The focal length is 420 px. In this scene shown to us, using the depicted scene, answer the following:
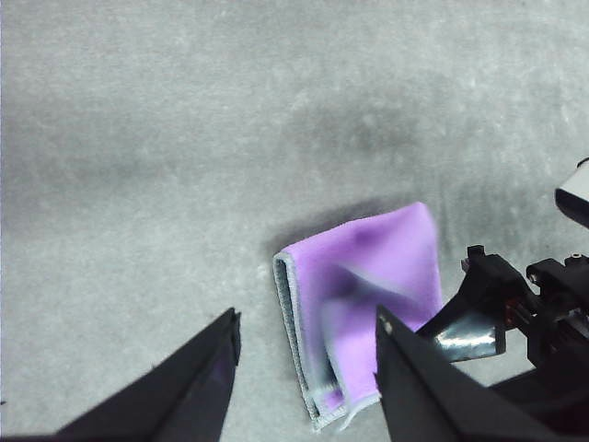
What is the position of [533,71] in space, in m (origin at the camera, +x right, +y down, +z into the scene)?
(0.230, -0.151, 0.426)

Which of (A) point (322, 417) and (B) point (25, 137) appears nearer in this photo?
(B) point (25, 137)

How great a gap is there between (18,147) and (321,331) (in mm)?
203

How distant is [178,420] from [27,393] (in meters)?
0.194

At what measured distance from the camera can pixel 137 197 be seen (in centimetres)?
25.1

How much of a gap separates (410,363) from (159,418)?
52mm

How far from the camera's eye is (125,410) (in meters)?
0.074

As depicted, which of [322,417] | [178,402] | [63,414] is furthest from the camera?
[322,417]

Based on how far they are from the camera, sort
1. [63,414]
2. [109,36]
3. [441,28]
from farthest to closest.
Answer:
[441,28], [109,36], [63,414]

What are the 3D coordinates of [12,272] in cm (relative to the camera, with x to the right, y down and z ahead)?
(-15.4, 2.7, 22.0)

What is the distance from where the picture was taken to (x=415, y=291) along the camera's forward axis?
30.7cm

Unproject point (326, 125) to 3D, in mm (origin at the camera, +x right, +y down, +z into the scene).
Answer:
(15, -71, 313)

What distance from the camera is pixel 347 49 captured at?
1.075 ft

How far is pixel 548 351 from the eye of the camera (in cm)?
20.6

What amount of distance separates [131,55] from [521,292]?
0.879 ft

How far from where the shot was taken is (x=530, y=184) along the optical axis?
40.6 centimetres

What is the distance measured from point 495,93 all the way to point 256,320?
1.008ft

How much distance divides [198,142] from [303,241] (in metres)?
0.093

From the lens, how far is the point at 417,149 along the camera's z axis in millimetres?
349

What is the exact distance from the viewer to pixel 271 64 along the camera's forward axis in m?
0.298

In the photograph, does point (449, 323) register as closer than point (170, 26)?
Yes

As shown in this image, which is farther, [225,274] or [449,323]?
[225,274]

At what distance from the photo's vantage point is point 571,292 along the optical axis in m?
0.208
